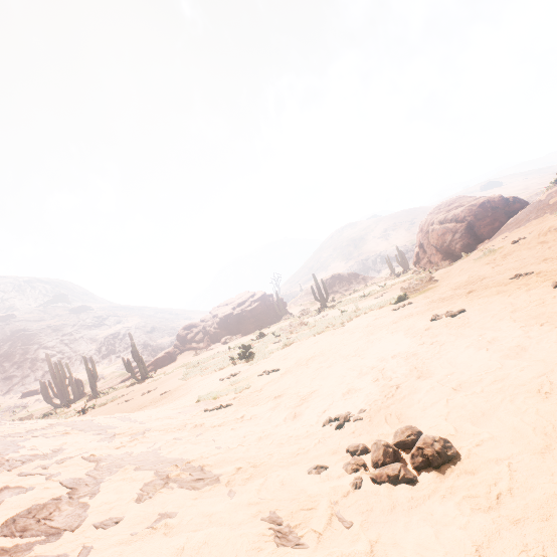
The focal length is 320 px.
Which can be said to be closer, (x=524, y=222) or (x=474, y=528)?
(x=474, y=528)

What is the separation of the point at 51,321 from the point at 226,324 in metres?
57.9

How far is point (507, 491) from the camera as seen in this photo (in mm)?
1592

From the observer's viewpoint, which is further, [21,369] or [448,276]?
[21,369]

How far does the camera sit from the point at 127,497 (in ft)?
5.90

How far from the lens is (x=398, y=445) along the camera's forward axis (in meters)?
2.28

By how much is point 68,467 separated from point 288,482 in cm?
185

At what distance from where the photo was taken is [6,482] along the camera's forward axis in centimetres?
208

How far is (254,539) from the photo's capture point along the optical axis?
1.34m

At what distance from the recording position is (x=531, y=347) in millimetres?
3551

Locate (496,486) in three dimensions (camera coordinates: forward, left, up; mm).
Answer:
(1645, -1116, -1072)

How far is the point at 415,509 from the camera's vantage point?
1.58 metres

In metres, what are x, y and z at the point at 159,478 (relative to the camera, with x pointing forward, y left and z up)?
(2.15, 0.82, -1.37)

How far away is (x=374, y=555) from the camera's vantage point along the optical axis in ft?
3.88

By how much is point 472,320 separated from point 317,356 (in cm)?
339

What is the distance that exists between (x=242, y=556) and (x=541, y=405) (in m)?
2.35

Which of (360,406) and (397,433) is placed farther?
(360,406)

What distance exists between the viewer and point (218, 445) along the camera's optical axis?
3115mm

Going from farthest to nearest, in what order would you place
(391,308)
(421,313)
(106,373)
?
(106,373)
(391,308)
(421,313)

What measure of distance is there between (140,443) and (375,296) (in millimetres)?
17550

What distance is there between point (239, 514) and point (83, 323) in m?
81.4

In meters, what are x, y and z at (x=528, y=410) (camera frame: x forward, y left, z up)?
(2.34, -1.81, -0.97)

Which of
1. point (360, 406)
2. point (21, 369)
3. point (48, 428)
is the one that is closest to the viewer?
point (360, 406)
